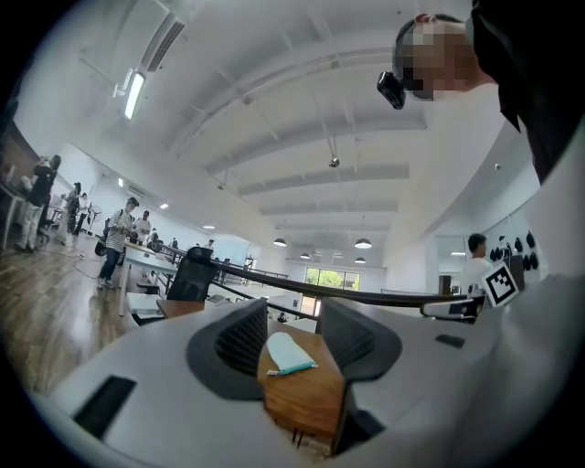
### Let me check the distance from point (250, 110) to the pouch at (288, 355). Give it in centimeters.
316

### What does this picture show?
A fisheye view from a gripper in a large white room, with a small pale packet with a teal edge between the dark gripper fingers and several people standing around.

### What depth would a depth sensor at the camera report for the pouch at (288, 355) (centimeters)?
40

### what is distance of point (266, 161) to the camera
Give it in centimeters.
331

### What is the depth separation between point (250, 110) and point (366, 212), the farther of the two (centimeters)?
229

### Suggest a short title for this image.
Gripper's view of a busy workspace

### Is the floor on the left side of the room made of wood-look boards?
Yes, it is.

